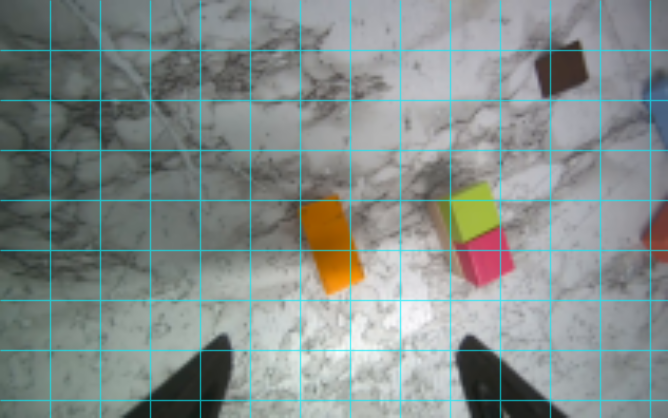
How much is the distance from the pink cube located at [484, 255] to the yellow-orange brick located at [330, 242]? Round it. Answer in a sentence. From the pink cube located at [484, 255] to the yellow-orange brick located at [330, 242] it is 0.10 metres.
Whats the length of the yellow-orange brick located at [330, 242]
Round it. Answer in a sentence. The actual length of the yellow-orange brick located at [330, 242] is close to 0.06 metres.
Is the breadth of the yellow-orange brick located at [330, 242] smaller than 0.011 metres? No.
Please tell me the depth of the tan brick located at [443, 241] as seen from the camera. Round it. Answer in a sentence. The scene depth at the tan brick located at [443, 241] is 0.18 metres.
